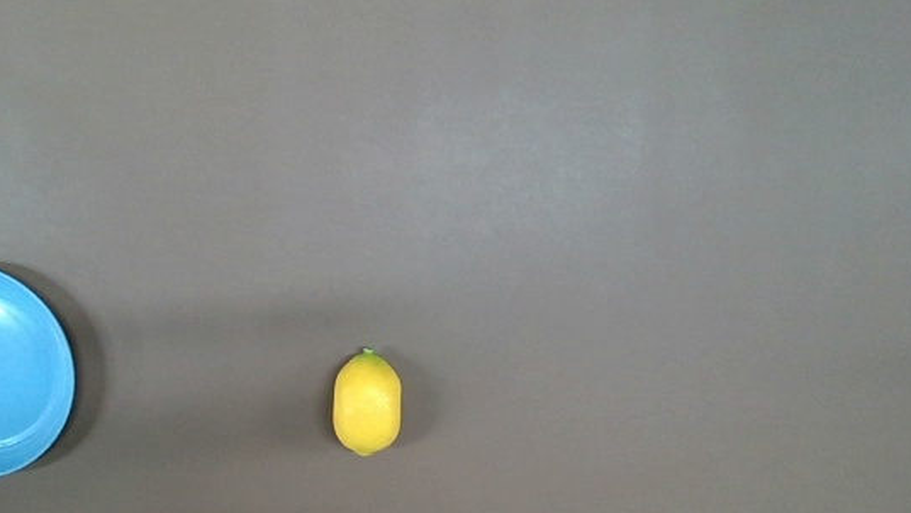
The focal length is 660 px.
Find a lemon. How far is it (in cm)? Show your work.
Pixel: (365, 386)
Endpoints: (364, 456), (369, 349)
Size in pixels = sqrt((369 - 364)**2 + (456 - 349)**2) = 107 px
Actual size ~ 9.3 cm
Distance = focal length * actual size / size in pixels = 660 * 9.3 / 107 = 57.4 cm
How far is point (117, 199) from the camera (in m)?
0.583
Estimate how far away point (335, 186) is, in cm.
57.9
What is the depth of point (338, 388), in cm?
56.9
